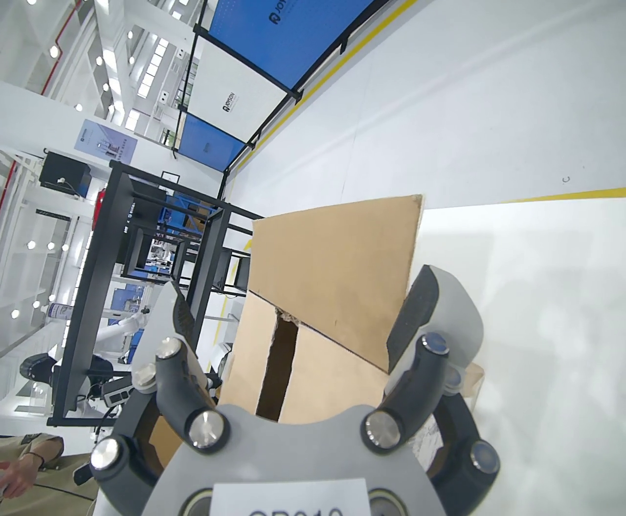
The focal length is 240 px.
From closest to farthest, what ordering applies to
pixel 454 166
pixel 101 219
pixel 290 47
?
pixel 101 219 < pixel 454 166 < pixel 290 47

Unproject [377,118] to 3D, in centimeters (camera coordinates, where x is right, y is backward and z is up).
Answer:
(45.9, -144.8, 88.1)

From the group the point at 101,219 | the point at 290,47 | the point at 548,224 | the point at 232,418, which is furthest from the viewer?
the point at 290,47

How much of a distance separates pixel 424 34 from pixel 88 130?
350.7 cm

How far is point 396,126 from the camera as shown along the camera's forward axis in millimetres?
1293

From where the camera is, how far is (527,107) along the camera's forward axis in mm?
759

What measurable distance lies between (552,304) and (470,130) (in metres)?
1.034

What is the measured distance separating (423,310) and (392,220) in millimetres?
95

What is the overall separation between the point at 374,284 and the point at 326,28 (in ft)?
8.488

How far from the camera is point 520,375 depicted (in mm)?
212

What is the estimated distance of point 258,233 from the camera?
383 mm

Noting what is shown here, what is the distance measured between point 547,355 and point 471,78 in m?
1.299

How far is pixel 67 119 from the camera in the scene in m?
2.488

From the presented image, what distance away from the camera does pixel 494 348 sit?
9.22 inches

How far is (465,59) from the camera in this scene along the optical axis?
3.331 feet

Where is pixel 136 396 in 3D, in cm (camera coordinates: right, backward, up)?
(-5.3, -7.4, -4.3)

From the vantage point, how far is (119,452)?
0.057 m

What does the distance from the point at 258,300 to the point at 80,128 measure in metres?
3.710

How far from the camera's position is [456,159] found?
0.952 meters

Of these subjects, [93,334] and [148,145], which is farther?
[148,145]

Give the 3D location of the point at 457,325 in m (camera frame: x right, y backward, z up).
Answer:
(0.049, -0.075, -0.022)

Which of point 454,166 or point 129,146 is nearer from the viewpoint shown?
point 454,166

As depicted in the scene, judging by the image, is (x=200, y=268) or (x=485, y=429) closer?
(x=485, y=429)
